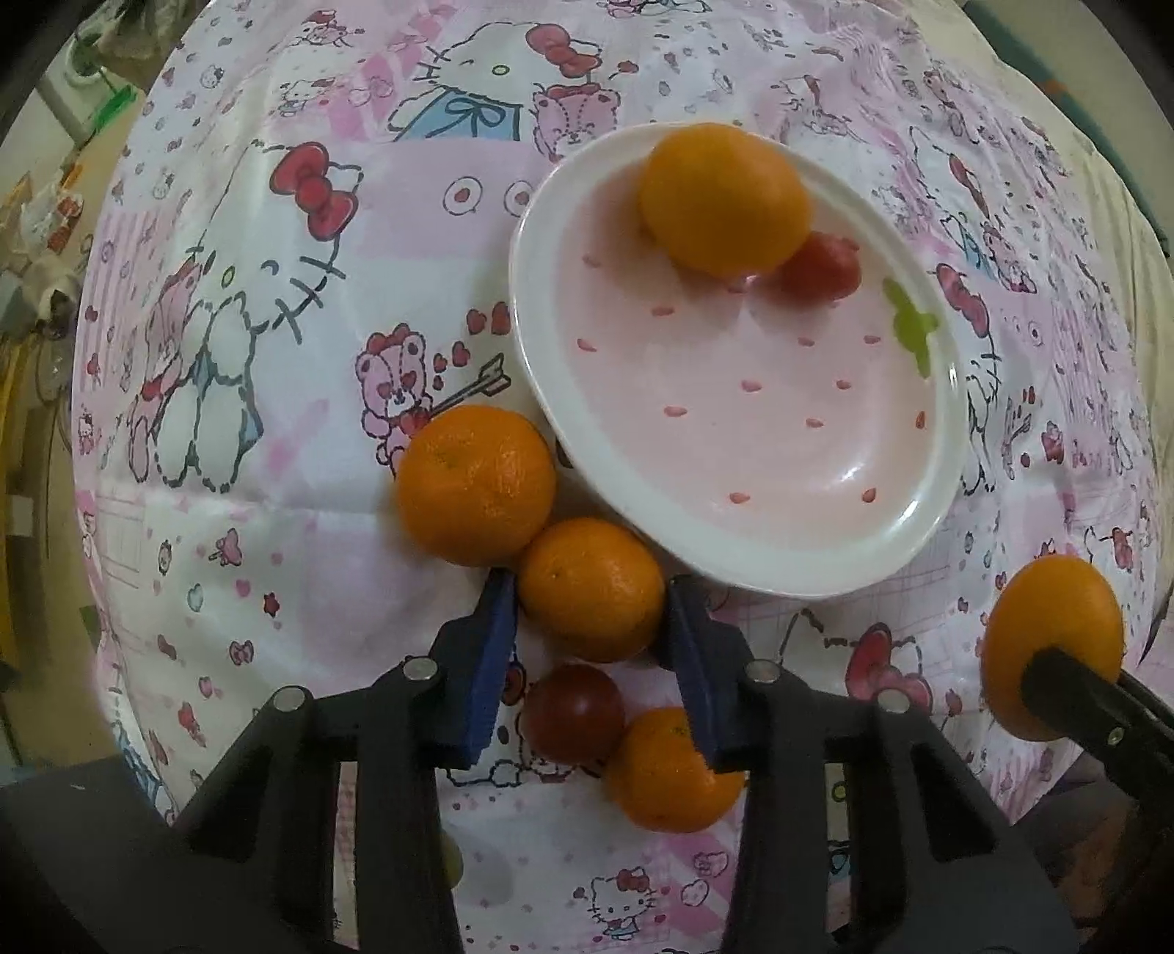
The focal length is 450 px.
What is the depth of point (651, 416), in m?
0.15
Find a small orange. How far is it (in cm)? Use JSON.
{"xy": [591, 587], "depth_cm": 10.6}
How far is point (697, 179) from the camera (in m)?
0.12
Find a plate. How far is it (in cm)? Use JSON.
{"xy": [734, 565], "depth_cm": 12.2}
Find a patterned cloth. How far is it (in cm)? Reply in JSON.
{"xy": [257, 514], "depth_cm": 10.6}
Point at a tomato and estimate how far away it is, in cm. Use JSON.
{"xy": [572, 711], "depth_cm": 11.3}
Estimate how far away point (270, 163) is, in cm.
10.8
